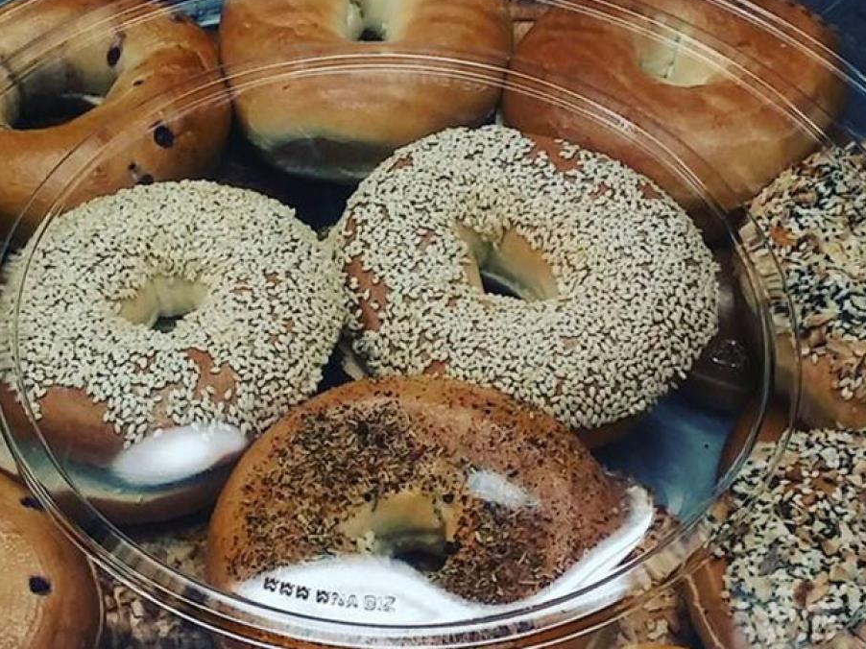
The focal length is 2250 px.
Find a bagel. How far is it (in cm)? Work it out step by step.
Pixel: (420, 507)
Edges: (214, 511), (650, 503)
Span in the image = √((650 - 214)² + (511 - 503)²) = 436 px
True span ≈ 11.3 cm
Distance from the camera = focal length · true span / span in the image = 2250 · 11.3 / 436 = 58.3 cm
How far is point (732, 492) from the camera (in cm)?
59.9
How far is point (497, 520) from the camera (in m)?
0.581
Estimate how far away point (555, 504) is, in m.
0.584
